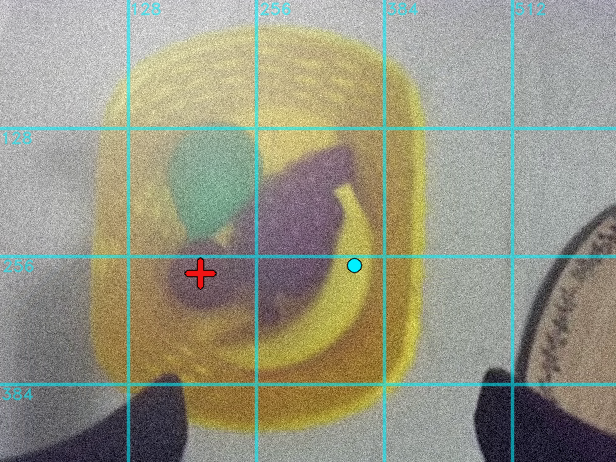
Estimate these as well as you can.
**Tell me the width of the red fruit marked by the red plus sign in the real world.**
approximately 1.9 inches

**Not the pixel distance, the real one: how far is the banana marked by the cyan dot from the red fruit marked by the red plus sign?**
approximately 4.2 inches

